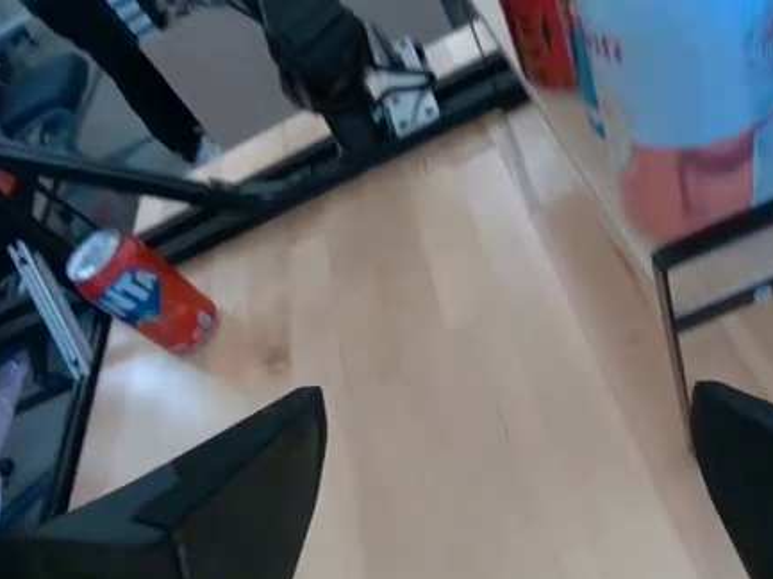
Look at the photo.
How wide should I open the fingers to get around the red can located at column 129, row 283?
Best guess: 6.3 centimeters.
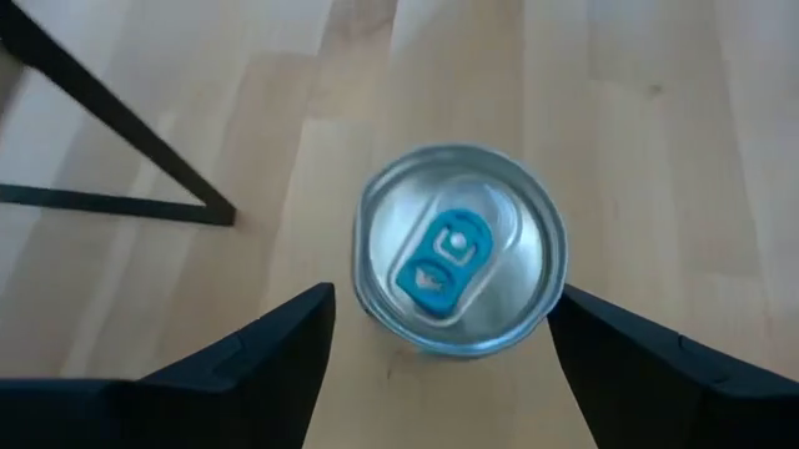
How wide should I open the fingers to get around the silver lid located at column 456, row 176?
Best guess: 4.9 centimeters.
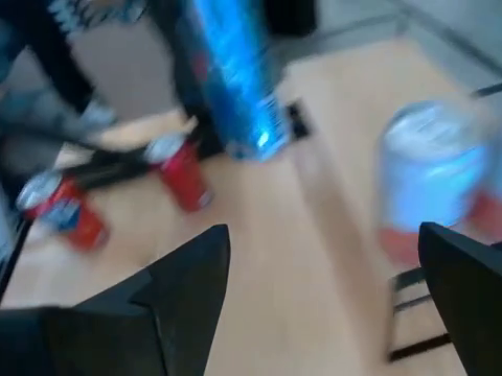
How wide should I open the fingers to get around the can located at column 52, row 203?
Best guess: 6.0 centimeters.
